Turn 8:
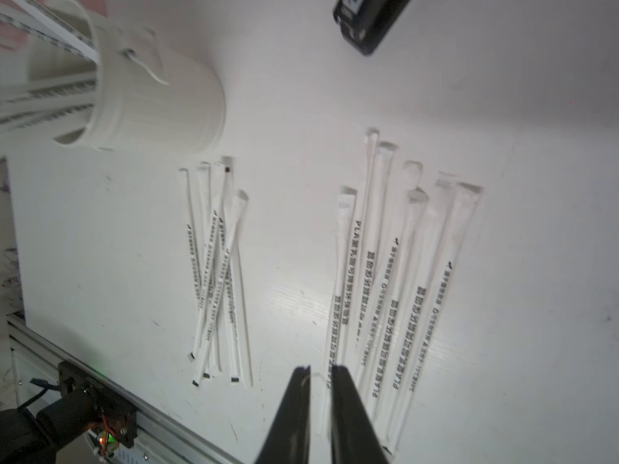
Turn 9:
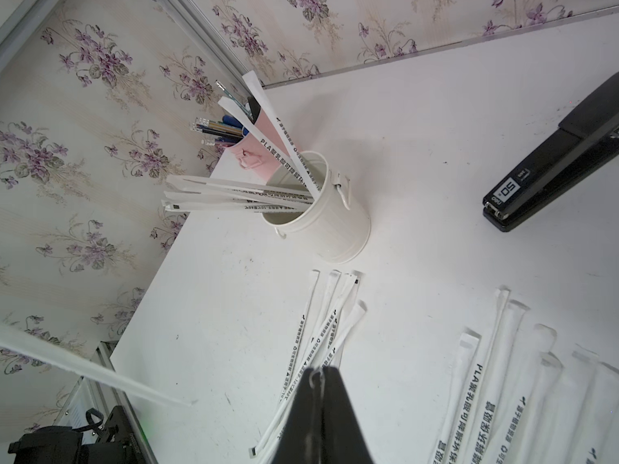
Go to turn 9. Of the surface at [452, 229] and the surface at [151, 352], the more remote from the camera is the surface at [151, 352].
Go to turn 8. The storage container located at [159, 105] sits 0.218 metres from the camera.
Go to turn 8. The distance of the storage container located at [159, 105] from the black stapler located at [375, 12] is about 0.174 metres.
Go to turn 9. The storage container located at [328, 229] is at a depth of 0.309 metres.
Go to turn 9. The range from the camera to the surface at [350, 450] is 0.063 metres.
